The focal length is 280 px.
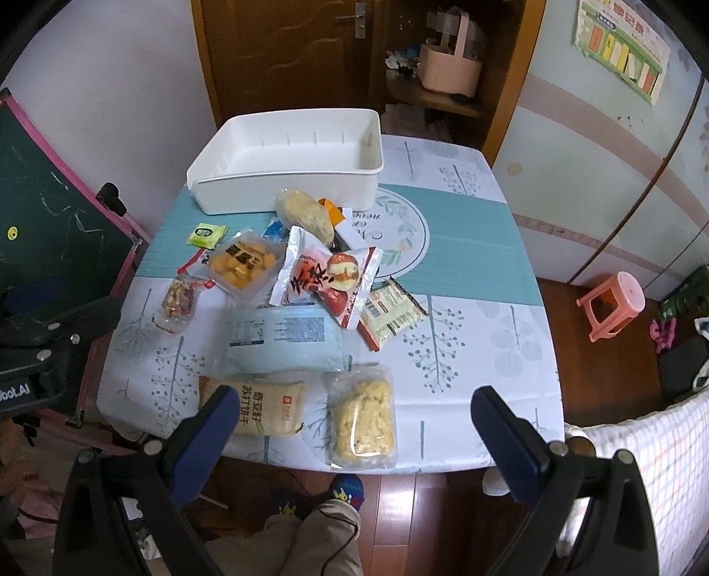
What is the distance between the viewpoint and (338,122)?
51.0 cm

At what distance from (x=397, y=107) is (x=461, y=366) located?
122.3cm

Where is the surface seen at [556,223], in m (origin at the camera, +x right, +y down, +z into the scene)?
(0.812, -0.275, 0.895)

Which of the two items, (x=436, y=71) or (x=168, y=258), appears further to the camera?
(x=436, y=71)

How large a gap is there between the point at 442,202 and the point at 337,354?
12.92 inches

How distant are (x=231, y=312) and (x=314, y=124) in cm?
43.0

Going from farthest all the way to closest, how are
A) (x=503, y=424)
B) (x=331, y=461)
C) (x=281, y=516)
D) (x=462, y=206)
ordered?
(x=281, y=516), (x=462, y=206), (x=331, y=461), (x=503, y=424)

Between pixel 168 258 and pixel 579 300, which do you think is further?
pixel 579 300

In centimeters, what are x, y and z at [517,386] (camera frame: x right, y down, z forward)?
(20.4, 12.0, 29.2)

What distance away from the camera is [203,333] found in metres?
0.321

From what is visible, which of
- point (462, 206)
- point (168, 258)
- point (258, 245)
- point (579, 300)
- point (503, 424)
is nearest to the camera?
point (503, 424)

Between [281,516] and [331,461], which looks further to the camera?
[281,516]

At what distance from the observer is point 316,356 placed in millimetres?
283

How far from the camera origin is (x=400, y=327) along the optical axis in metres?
0.319

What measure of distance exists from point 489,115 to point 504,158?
0.157 m

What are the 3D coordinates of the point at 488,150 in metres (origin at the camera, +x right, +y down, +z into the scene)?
(0.395, -0.416, 0.697)

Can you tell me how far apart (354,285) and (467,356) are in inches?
6.38

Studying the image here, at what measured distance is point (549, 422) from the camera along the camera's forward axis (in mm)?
262

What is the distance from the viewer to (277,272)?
1.038 feet

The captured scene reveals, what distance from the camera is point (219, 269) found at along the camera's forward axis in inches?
12.18

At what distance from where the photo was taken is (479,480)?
752 millimetres

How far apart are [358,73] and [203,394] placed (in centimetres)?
139.2

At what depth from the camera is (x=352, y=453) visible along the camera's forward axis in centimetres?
23.0
